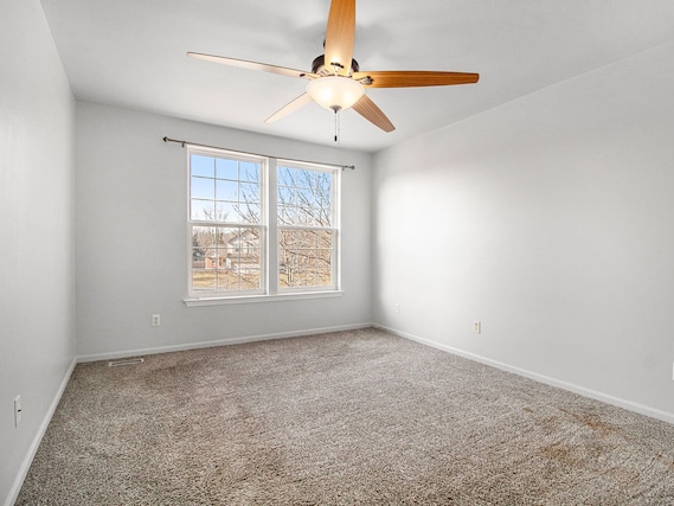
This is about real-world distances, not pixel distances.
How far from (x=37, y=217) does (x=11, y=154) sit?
0.61m

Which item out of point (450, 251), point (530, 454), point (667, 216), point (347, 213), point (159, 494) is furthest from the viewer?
point (347, 213)

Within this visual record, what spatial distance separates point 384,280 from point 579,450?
3273 millimetres

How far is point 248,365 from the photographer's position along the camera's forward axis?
144 inches

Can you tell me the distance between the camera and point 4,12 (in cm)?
163

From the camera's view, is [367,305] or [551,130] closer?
[551,130]

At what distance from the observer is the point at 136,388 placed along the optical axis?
3049mm

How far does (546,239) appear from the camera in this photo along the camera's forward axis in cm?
320

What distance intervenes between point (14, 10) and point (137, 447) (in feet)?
7.43

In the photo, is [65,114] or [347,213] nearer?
[65,114]

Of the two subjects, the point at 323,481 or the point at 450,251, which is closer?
the point at 323,481

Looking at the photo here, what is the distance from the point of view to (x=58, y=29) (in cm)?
248

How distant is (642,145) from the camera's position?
2.59 metres

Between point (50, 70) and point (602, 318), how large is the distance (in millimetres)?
4242

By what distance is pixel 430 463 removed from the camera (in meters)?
1.97

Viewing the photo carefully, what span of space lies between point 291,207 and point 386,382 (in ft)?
8.62

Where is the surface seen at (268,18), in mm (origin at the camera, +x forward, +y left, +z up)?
(2312, 416, 1423)

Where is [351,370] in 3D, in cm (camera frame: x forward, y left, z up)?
(352, -13, -109)

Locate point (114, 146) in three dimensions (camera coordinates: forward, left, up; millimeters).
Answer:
(3834, 2220, 1064)

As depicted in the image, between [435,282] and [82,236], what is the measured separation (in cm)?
367

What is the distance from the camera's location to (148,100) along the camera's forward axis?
11.8 feet

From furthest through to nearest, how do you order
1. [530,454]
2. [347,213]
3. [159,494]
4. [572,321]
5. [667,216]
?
1. [347,213]
2. [572,321]
3. [667,216]
4. [530,454]
5. [159,494]

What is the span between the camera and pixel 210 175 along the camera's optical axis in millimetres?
4430
